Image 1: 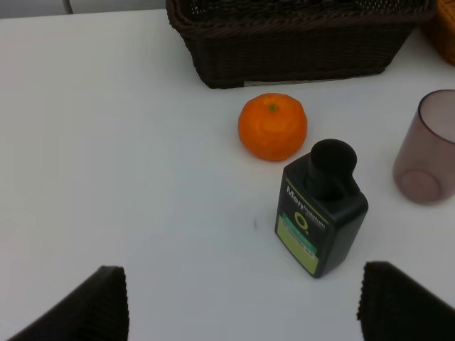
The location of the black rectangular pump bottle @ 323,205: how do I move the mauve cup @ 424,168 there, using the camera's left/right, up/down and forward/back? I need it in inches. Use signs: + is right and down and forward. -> (-4.2, 1.1, -3.0)
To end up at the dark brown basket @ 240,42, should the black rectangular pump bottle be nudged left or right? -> left
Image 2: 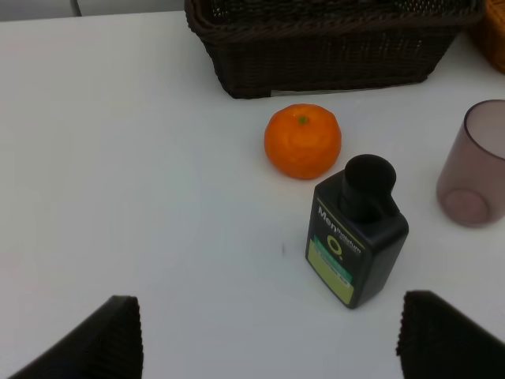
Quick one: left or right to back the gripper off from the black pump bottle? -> left
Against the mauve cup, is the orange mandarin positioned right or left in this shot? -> left
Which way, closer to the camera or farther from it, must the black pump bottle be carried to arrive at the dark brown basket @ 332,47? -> farther
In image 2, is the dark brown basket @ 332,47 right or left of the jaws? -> right
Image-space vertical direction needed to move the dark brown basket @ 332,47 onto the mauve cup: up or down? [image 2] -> down
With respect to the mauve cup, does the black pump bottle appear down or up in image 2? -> down
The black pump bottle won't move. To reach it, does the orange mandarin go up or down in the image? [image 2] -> down
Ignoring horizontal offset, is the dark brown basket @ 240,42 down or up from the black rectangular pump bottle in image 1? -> up
